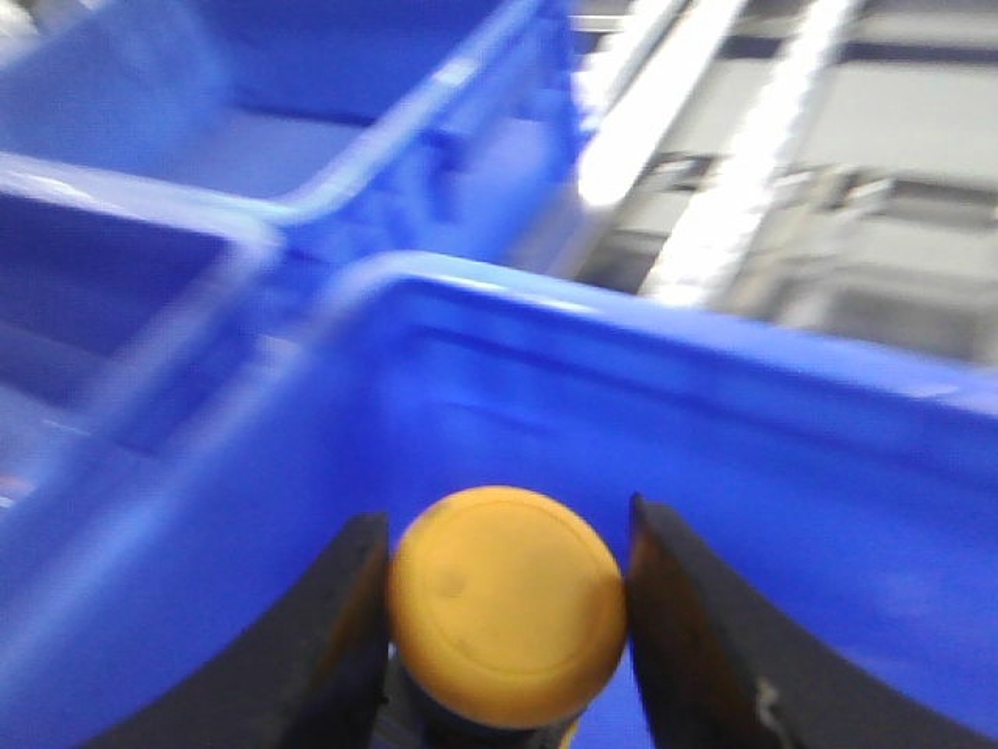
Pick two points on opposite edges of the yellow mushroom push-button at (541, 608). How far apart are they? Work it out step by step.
Actual size ~ 3.2 cm
Endpoints: (389, 608), (624, 608)
Apparent size = 624 - 389 = 235 px
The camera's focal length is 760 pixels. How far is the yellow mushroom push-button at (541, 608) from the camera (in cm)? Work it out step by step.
Depth = focal length * actual size / apparent size = 760 * 3.2 / 235 = 10.3 cm
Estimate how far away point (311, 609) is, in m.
0.086
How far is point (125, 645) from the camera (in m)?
0.236
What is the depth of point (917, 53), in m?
0.716
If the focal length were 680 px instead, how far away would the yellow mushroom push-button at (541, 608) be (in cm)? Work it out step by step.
Depth = focal length * actual size / apparent size = 680 * 3.2 / 235 = 9.3 cm
